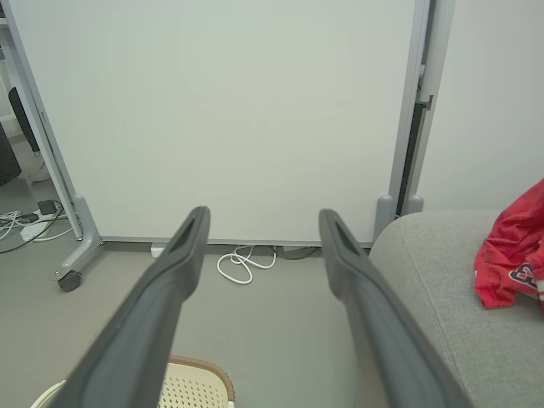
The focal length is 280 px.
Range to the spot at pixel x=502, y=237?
Roughly 0.31 meters from the viewpoint.
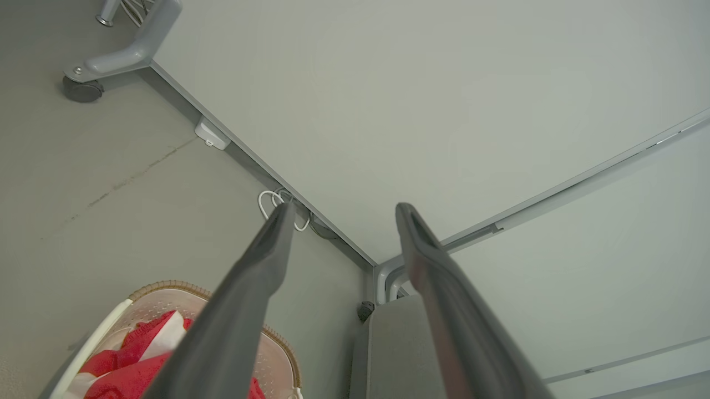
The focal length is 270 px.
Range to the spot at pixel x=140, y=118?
Roughly 0.63 meters from the viewpoint.
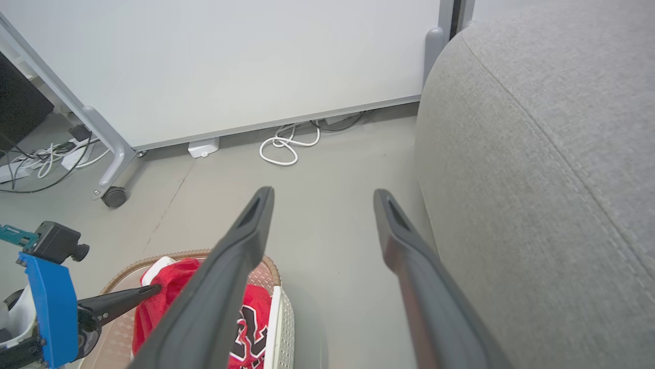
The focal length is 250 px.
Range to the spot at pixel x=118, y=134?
Roughly 0.76 meters from the viewpoint.
